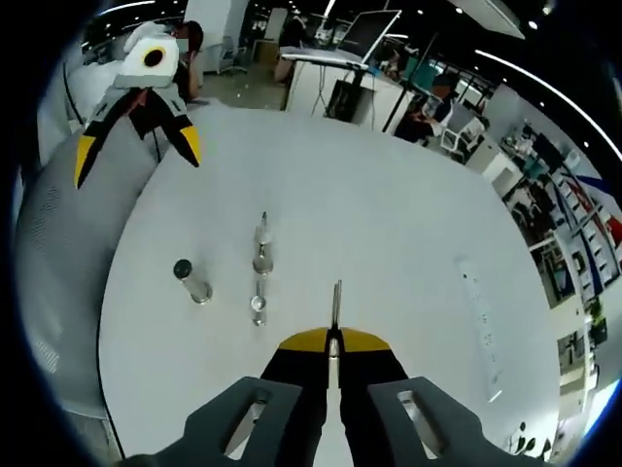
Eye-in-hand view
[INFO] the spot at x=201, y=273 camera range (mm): 211
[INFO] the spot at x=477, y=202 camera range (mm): 523
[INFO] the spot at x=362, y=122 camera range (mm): 1899
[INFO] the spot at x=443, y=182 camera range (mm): 506
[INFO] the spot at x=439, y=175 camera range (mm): 524
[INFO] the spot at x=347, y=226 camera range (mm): 309
